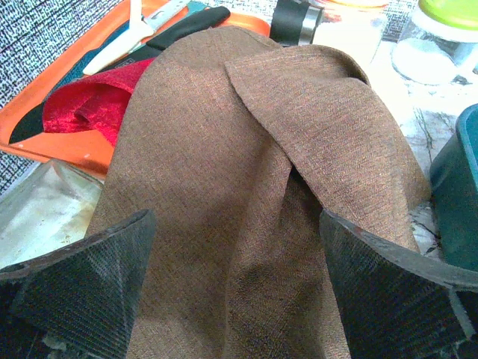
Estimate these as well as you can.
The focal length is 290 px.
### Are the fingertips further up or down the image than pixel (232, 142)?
Down.

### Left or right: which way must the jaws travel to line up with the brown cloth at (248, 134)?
Right.

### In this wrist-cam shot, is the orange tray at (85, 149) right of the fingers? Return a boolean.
False

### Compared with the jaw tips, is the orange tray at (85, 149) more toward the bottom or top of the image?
Top.

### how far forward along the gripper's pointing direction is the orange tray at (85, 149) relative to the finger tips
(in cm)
11.0 cm.

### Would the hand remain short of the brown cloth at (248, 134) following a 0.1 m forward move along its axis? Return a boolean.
False

